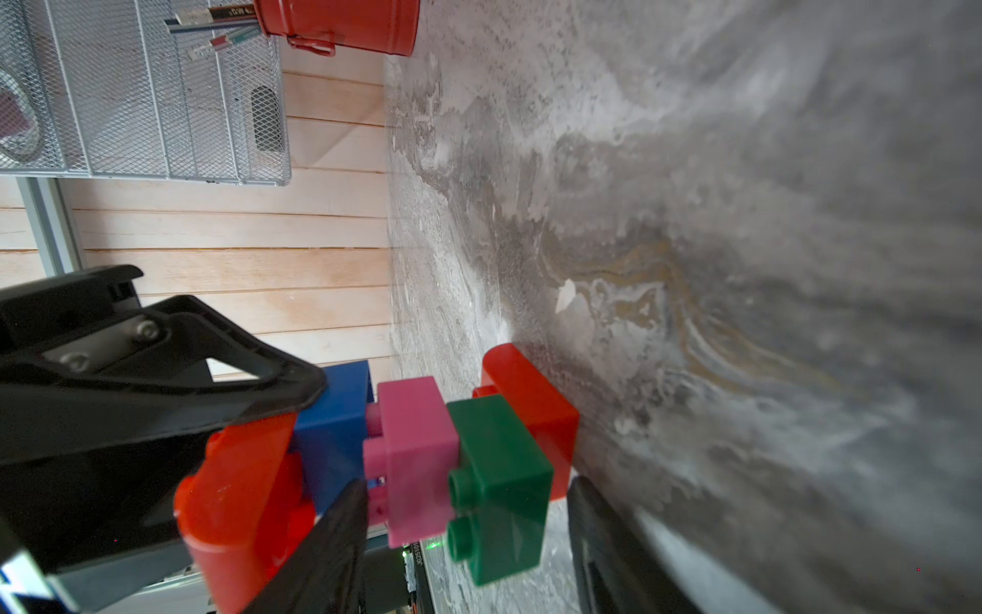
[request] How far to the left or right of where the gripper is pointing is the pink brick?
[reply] 1.4 centimeters left.
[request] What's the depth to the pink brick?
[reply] Around 8.1 centimeters.
